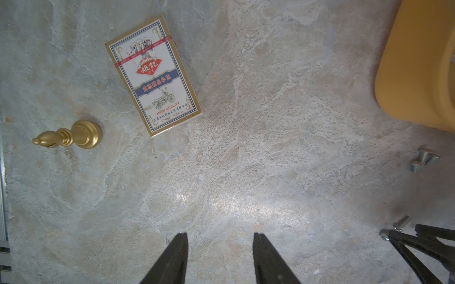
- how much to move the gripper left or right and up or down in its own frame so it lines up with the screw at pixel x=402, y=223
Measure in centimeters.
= right 23.0, then down 8.6
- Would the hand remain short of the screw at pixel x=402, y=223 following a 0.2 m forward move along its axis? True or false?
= false
